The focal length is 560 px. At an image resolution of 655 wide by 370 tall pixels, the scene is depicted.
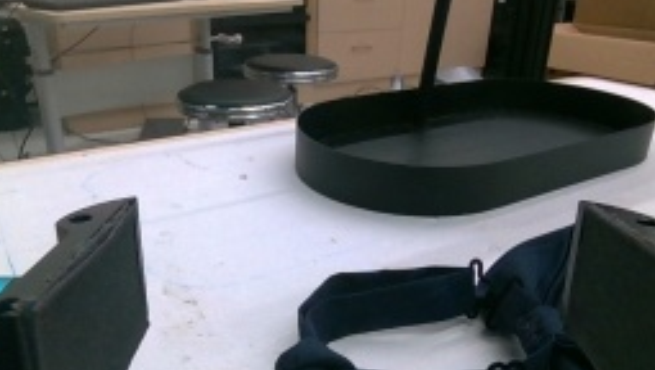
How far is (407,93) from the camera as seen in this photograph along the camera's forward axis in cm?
45.9

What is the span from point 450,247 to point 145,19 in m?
1.327

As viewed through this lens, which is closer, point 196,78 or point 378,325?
point 378,325

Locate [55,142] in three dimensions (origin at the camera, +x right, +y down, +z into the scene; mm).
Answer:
(-851, -132, 1702)

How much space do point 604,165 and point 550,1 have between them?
48.56 inches

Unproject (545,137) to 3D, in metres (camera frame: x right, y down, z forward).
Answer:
(0.179, -0.039, 0.468)

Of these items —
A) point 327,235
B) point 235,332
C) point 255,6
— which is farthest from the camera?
point 255,6

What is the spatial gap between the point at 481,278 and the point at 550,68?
2.070 meters

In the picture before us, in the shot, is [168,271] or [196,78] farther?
[196,78]

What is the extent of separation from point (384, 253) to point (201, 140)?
0.210 m

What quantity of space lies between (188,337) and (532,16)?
4.824ft

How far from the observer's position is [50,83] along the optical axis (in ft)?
5.328

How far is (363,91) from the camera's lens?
125.77 inches

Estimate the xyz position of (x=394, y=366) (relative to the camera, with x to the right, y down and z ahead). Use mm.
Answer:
(24, 65, 198)

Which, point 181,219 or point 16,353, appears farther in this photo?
point 181,219

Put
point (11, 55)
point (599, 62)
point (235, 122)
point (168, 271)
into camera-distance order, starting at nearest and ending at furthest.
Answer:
point (168, 271) < point (235, 122) < point (599, 62) < point (11, 55)

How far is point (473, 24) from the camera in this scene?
3426 mm

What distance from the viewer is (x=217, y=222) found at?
30.0cm

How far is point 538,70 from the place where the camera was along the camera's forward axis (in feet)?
4.925

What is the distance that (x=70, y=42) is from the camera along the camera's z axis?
7.363 ft

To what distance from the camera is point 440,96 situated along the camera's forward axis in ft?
1.646

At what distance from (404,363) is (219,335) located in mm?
70

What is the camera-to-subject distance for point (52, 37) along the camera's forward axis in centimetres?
220.9
